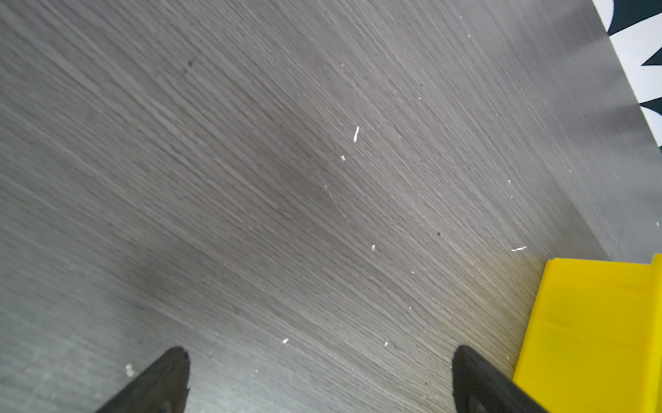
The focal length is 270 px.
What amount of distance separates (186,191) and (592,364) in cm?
29.4

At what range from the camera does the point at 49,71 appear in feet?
0.325

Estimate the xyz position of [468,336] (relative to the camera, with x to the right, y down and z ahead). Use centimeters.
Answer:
(10.3, 9.3, 21.6)

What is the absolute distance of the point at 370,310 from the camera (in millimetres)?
171

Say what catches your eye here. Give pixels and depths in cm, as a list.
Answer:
- yellow bin (593, 333): 22.3 cm

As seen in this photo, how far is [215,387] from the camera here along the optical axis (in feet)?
0.401

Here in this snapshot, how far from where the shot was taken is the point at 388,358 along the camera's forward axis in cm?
17.6

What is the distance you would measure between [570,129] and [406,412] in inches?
13.17

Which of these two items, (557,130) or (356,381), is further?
(557,130)

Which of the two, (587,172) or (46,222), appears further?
(587,172)

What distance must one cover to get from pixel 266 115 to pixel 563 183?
0.326 meters

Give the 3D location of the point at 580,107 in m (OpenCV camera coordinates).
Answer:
(0.289, -0.108, 0.349)

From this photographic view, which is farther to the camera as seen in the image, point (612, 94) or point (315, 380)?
point (612, 94)

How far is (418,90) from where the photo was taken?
0.206 meters

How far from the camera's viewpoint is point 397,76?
19.6cm

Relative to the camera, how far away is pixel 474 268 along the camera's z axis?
0.738 ft

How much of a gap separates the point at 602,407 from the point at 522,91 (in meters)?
0.244

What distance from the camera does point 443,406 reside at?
199 mm
